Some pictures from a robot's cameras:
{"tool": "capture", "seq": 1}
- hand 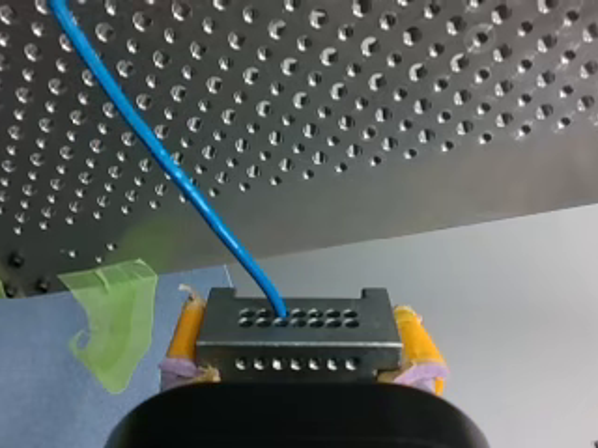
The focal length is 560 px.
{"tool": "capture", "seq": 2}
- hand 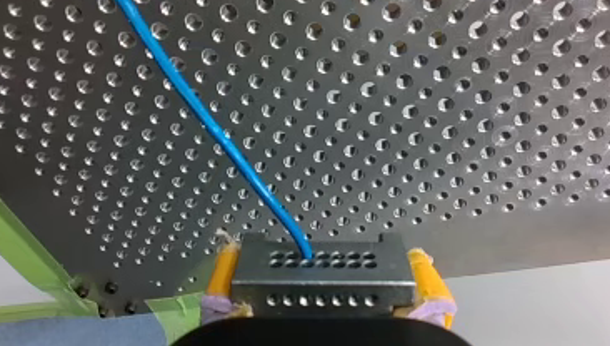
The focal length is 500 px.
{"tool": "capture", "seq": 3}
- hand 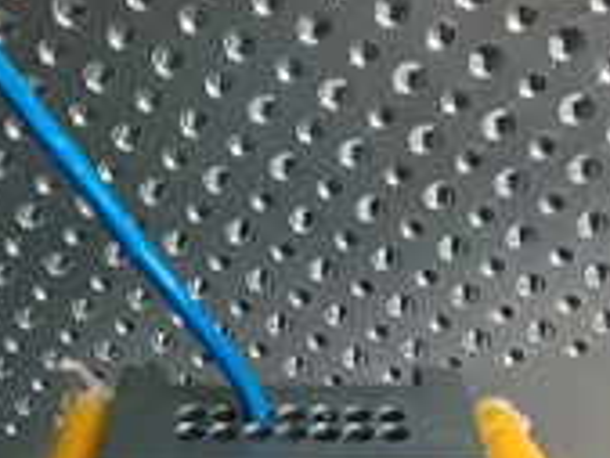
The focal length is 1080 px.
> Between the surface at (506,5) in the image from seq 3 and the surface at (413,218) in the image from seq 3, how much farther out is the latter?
around 45 mm
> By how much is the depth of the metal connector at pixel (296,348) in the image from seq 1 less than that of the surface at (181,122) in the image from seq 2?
201 mm
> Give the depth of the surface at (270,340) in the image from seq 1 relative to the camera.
around 110 mm
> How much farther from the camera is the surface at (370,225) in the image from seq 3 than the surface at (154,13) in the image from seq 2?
53 mm
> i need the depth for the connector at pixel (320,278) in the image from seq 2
around 110 mm
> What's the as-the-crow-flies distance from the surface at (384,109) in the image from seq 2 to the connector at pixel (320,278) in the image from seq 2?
around 195 mm
